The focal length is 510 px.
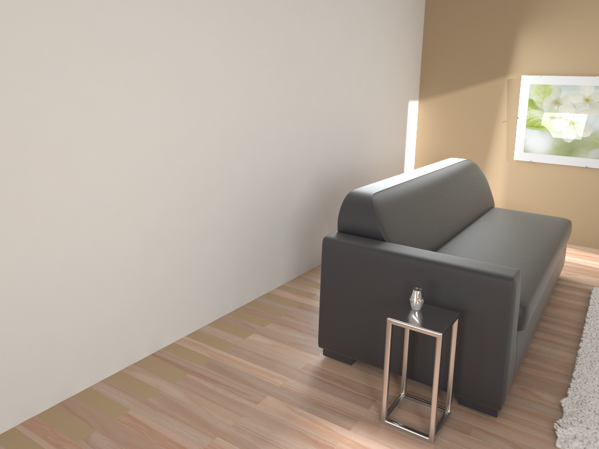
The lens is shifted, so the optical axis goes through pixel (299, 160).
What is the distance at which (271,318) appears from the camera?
3.10 m

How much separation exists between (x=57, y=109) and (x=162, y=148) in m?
0.59

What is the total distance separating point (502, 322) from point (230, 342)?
4.66ft

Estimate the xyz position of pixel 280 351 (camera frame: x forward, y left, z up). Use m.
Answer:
(2.72, 0.10, -1.01)

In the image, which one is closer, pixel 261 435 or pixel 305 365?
pixel 261 435

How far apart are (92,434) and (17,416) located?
1.06ft

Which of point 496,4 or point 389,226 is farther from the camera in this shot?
point 496,4

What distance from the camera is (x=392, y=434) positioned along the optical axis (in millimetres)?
2097

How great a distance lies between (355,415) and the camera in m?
2.21

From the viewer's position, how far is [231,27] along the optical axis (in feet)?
9.51

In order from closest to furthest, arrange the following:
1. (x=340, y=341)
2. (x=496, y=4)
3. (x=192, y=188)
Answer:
1. (x=340, y=341)
2. (x=192, y=188)
3. (x=496, y=4)

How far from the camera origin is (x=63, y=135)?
2109mm

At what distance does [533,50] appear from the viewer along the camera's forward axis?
4.85m

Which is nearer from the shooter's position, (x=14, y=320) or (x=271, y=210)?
(x=14, y=320)

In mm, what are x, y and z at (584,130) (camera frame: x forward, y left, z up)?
(4664, -2578, 279)

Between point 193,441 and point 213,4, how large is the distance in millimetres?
2072

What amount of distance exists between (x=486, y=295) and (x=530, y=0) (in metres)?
3.65

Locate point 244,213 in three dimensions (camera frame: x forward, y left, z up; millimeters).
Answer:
(3181, 338, -323)

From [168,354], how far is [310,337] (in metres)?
0.78

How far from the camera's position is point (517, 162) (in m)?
5.03

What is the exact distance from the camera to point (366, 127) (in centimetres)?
450

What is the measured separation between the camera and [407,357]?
2.31m

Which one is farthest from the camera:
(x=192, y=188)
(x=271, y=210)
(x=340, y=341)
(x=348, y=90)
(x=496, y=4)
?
(x=496, y=4)
